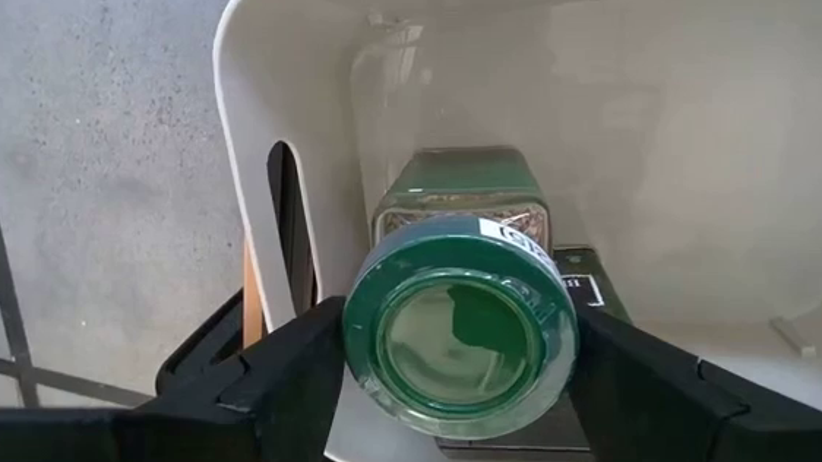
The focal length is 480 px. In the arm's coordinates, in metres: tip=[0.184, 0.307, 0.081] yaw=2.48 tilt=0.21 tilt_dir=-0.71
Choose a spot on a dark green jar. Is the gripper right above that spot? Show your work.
Dark green jar: pixel (461, 341)
Where the gripper would land: (450, 318)
Offset right in the picture ≈ 0.004 m
Offset up in the picture ≈ 0.006 m (as if seen from straight overhead; perspective puts the point's pixel below the landing spot)
Picture right, in the arm's axes = (cos(yaw), sin(yaw)) = (cos(2.48), sin(2.48)) = (-0.789, 0.614)
Picture up, in the arm's axes = (-sin(yaw), cos(yaw)) = (-0.614, -0.789)
Move = offset right × picture right + offset up × picture up = 0.004 × (-0.789, 0.614) + 0.006 × (-0.614, -0.789) = (-0.007, -0.002) m
New position = tip + move = (0.184, 0.307) + (-0.007, -0.002) = (0.177, 0.305) m
Distance to move = √((-0.007)² + (-0.002)²) = 0.007 m
Lined up (within 0.02 m)? 0.007 < 0.02, so yes
